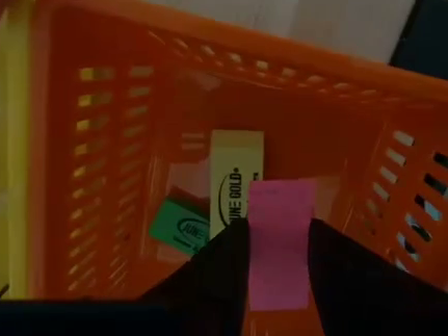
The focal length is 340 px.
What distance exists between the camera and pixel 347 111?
12.9 cm

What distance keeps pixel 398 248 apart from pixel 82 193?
0.106 m

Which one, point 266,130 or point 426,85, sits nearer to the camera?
point 426,85

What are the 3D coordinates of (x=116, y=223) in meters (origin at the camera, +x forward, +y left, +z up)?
(0.142, 0.044, -0.023)

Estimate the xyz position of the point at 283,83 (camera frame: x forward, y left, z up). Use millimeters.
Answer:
(120, -21, 30)

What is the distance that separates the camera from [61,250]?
0.370 ft

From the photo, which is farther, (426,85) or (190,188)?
(190,188)

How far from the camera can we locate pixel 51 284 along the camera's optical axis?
113 millimetres

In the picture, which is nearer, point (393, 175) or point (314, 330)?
point (393, 175)

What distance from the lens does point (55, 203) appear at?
0.102 m

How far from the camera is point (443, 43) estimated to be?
11.4cm

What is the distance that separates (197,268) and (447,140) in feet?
0.259

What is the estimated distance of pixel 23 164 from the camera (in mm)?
91

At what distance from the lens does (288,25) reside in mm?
126

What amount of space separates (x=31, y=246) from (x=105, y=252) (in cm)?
4.2

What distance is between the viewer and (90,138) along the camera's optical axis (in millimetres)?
109

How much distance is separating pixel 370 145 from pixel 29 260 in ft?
0.411
